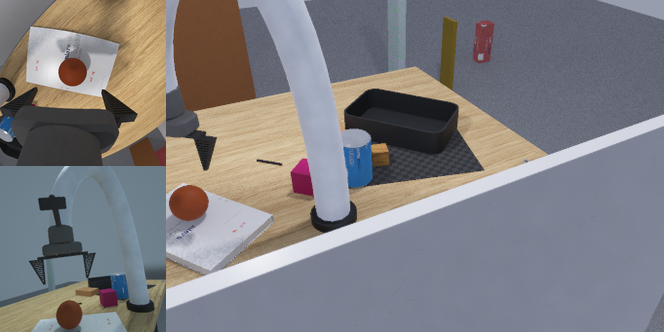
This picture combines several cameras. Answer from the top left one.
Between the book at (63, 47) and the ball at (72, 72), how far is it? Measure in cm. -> 8 centimeters
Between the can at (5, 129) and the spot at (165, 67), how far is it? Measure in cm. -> 59 centimeters
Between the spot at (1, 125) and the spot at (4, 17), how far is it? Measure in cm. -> 62 centimeters
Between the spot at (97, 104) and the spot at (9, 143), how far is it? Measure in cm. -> 47 centimeters
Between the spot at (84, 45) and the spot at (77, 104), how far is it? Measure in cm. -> 19 centimeters
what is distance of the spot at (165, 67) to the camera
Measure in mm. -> 309 millimeters
